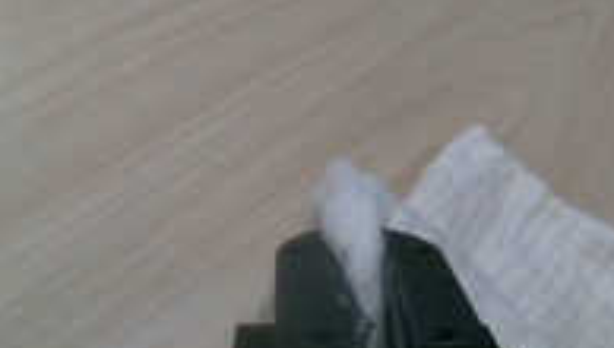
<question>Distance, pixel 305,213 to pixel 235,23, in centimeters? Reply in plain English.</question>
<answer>Looks like 11.0 centimetres.</answer>
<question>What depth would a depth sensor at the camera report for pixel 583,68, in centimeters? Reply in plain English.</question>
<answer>Looks like 36.6 centimetres.</answer>
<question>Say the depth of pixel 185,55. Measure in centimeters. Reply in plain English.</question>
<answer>About 29.1 centimetres.</answer>
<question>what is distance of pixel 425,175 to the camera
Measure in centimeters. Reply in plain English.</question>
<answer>Somewhere near 26.7 centimetres.</answer>
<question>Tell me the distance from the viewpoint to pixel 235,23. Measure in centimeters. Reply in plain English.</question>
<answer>The camera is 31.4 centimetres from pixel 235,23.</answer>
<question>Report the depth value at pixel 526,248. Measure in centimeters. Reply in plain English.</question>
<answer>25.4 centimetres.</answer>
